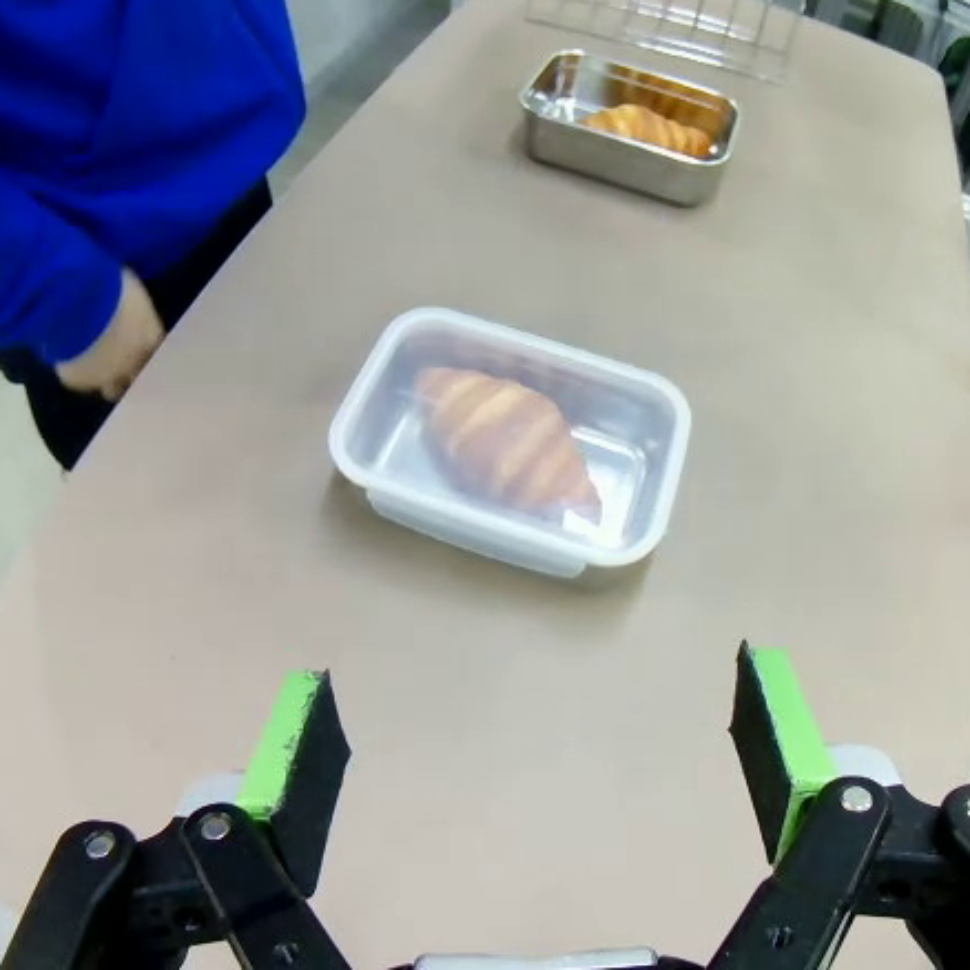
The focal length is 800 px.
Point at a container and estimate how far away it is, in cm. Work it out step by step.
Position in the image: (625, 417)
Endpoints: (346, 394), (673, 497)
Size in pixels = √((673 - 346)² + (497 - 394)²) = 343 px
True size ≈ 19.8 cm
Distance from the camera = focal length × true size / size in pixels = 800 × 19.8 / 343 = 46.2 cm
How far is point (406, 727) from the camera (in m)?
0.408
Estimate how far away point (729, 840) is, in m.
0.387
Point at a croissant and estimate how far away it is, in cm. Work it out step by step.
Position in the image: (499, 432)
Endpoints: (491, 497), (527, 388)
Size in pixels = √((527 - 491)² + (497 - 388)²) = 115 px
True size ≈ 7.0 cm
Distance from the camera = focal length × true size / size in pixels = 800 × 7.0 / 115 = 48.7 cm
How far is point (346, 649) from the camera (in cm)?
42.8
